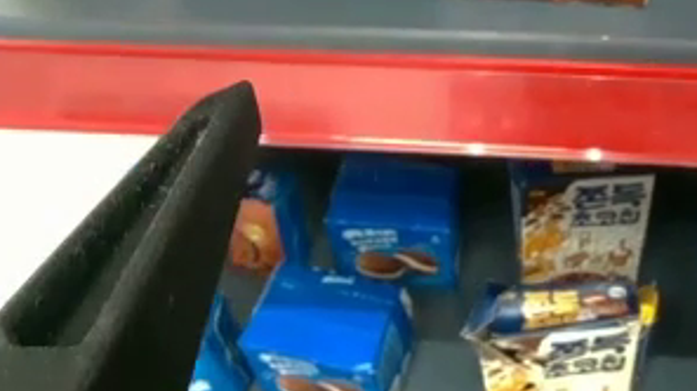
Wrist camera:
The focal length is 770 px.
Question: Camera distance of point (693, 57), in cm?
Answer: Looks like 27.9 centimeters.

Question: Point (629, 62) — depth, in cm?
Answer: Around 28.7 centimeters.

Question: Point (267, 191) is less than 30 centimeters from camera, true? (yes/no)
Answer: no

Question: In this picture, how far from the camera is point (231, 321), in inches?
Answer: It's 25.9 inches away.

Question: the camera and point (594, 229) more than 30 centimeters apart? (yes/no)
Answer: yes

